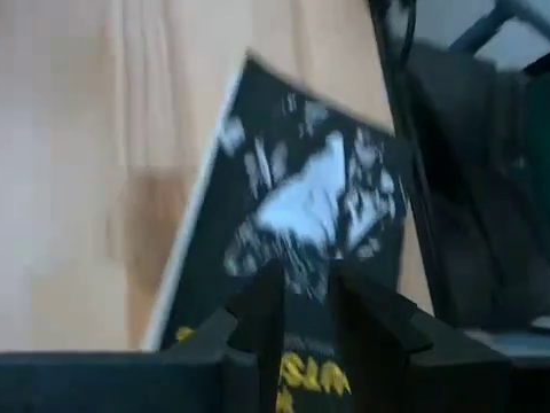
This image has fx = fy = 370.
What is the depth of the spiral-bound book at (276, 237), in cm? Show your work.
Actual size ≈ 14.7 cm
Endpoints: (188, 206), (397, 280)
Size in the image = √((397 - 188)² + (280 - 206)²) = 222 px
Distance = focal length × actual size / size in the image = 370 × 14.7 / 222 = 24.5 cm
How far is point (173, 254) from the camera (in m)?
0.21
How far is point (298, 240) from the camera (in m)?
0.23
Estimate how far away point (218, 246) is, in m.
0.21
